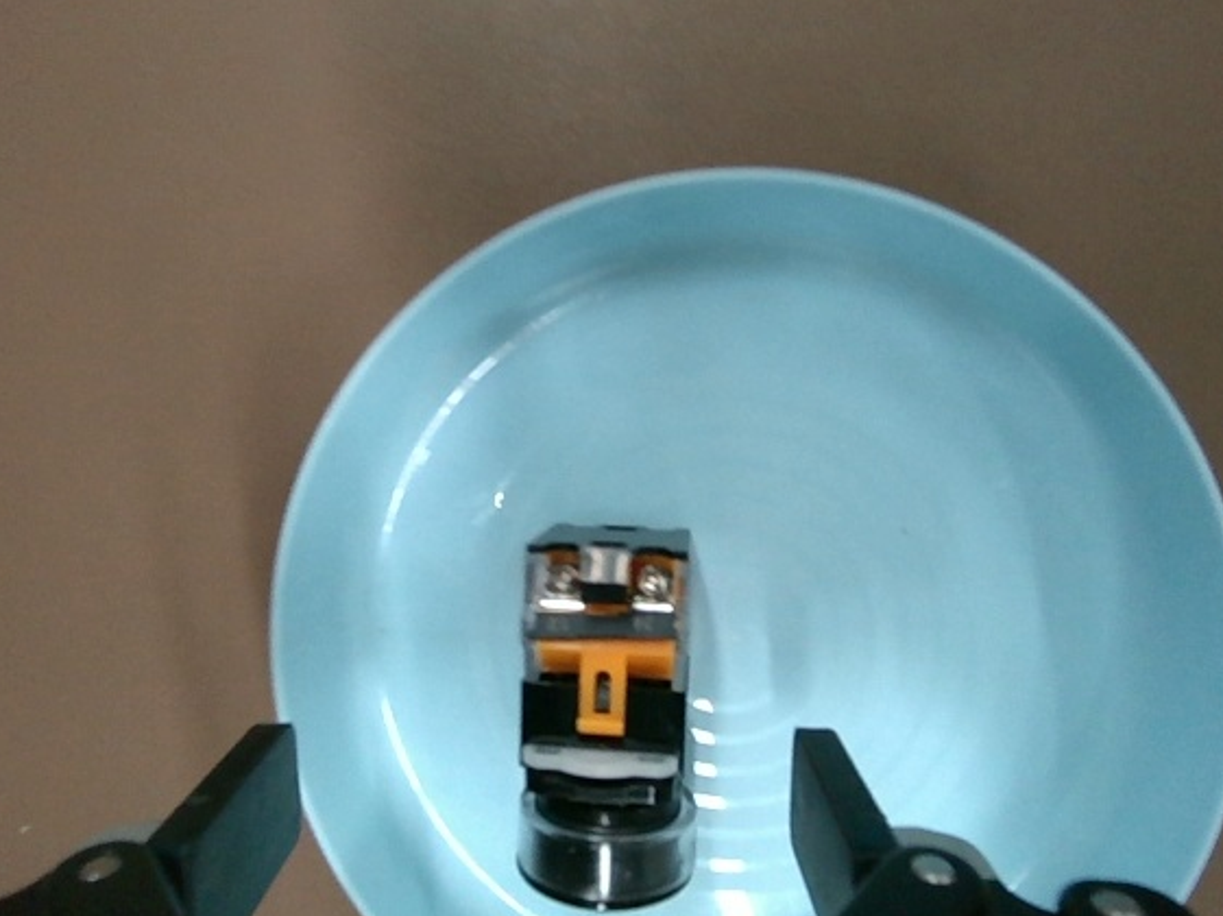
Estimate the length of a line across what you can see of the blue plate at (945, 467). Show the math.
Actual size ~ 18.2 cm
Opposite edges: (271, 643), (1218, 490)
Size in pixels = sqrt((1218 - 271)**2 + (643 - 490)**2) = 959 px
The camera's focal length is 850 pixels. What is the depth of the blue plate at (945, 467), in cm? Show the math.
Distance = focal length * actual size / size in pixels = 850 * 18.2 / 959 = 16.1 cm
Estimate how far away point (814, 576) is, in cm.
17.7
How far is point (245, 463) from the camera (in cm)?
19.6
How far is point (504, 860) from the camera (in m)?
0.186
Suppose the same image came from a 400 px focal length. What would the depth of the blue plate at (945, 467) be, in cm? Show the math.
Distance = focal length * actual size / size in pixels = 400 * 18.2 / 959 = 7.6 cm
